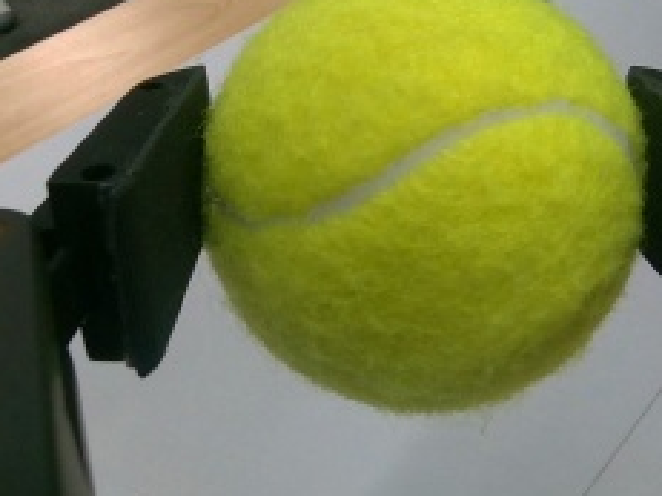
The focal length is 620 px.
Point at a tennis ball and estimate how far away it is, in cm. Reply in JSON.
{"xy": [428, 164], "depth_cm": 6.1}
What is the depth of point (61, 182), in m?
0.07
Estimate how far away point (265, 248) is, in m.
0.07
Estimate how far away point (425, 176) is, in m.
0.06
